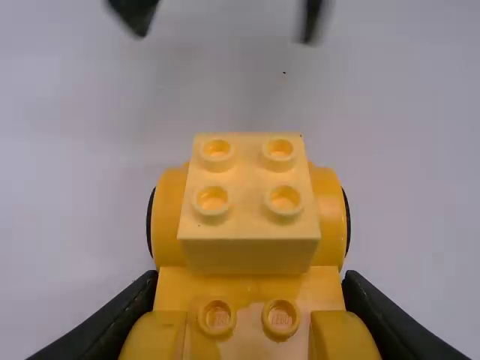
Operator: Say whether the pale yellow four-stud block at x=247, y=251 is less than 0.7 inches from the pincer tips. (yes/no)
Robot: No.
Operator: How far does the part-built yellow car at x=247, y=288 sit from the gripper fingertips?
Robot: 17 millimetres.
